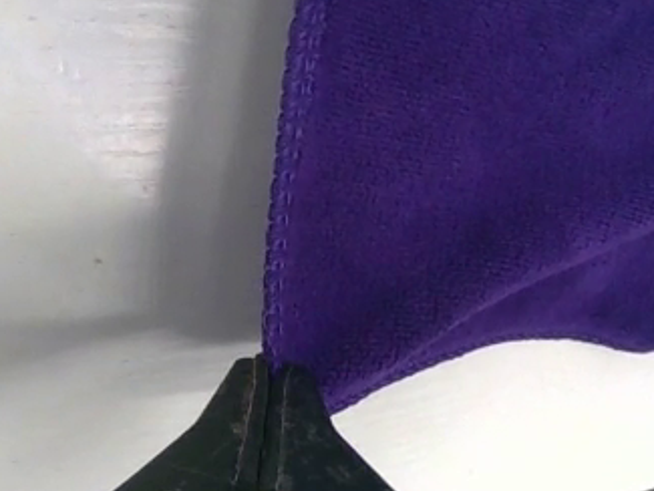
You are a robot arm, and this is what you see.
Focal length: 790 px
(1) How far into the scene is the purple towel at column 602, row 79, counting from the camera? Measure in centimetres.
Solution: 17.4 cm
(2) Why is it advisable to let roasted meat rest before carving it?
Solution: Resting allows the meat to retain more of its juices when it is carved.
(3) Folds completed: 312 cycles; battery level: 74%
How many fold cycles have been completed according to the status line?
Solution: 312 cycles
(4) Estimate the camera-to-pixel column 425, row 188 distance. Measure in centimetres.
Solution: 16.5 cm
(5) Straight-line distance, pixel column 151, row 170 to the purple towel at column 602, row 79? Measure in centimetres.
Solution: 9.9 cm
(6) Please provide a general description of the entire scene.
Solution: A dark two-fingered gripper at the bottom of the view is holding a purple cloth with a stitched edge by its corner. The cloth extends towards the upper right over a white surface. A soft grey shadow falls on the surface to the left of the cloth.
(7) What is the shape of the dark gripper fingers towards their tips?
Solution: Tapered, narrowing towards the tips
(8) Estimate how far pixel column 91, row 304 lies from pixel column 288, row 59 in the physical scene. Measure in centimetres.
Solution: 6.0 cm
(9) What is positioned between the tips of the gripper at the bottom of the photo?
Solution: The corner of the purple cloth
